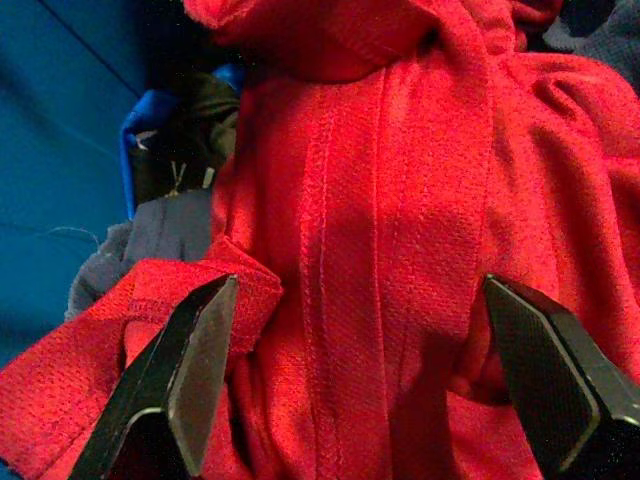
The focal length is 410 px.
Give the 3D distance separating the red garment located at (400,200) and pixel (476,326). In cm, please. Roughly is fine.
Roughly 4 cm.
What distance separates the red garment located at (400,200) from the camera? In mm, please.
Approximately 115 mm.
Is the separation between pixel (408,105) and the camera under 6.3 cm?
nope
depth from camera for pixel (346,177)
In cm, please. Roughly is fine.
12 cm.
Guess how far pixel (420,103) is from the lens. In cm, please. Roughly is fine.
About 12 cm from the camera.
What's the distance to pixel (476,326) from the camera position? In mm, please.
109 mm, roughly.
